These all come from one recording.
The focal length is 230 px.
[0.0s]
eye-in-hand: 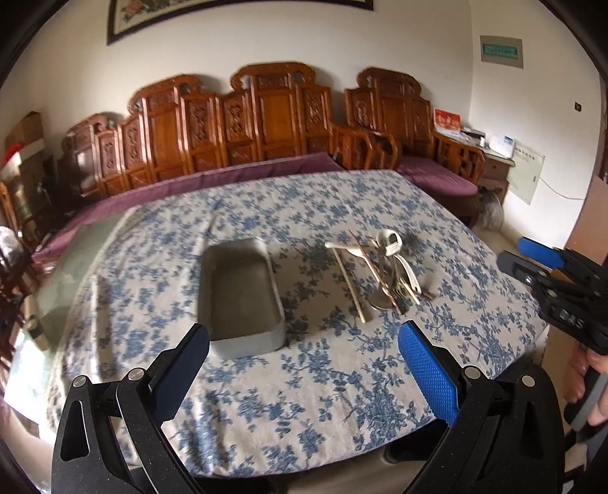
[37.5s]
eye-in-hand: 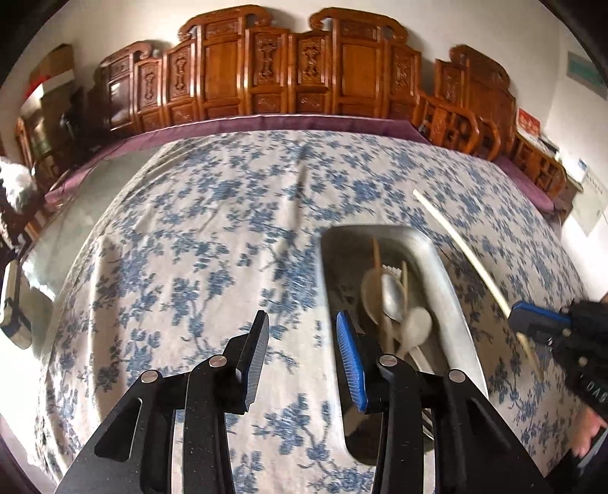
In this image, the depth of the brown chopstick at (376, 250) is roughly 225 mm.
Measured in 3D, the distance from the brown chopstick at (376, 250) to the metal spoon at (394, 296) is 50 mm.
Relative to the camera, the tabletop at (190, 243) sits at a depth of 277 mm.
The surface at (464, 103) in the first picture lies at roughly 1311 mm from the camera.
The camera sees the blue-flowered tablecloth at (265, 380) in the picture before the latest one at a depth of 275 mm.
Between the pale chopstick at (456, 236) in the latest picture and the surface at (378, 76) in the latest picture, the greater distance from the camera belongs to the surface at (378, 76) in the latest picture.
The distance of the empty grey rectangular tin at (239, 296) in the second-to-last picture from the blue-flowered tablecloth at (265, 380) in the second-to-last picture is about 158 mm.
